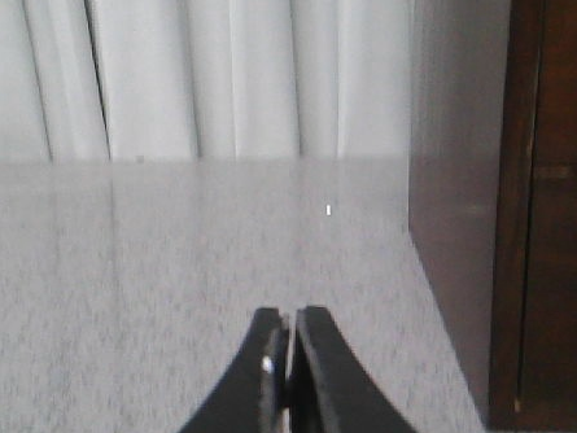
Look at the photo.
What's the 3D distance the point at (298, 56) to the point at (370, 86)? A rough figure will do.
Taking depth into account, the point at (298, 56) and the point at (370, 86) are 89 mm apart.
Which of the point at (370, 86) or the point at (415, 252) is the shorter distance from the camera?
Between the point at (370, 86) and the point at (415, 252), the one closer to the camera is the point at (415, 252).
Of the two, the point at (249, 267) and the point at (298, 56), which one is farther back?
Of the point at (249, 267) and the point at (298, 56), the one with the larger depth is the point at (298, 56).
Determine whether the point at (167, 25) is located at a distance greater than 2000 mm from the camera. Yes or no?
No
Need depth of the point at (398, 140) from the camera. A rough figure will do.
The estimated depth of the point at (398, 140) from the camera is 747 mm.
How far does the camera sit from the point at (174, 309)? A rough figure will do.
The point at (174, 309) lies at roughly 404 mm from the camera.
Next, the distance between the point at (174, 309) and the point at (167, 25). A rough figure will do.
From the point at (174, 309) to the point at (167, 25) it is 407 mm.
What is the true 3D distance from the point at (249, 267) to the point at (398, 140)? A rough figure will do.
The 3D distance between the point at (249, 267) and the point at (398, 140) comes to 350 mm.
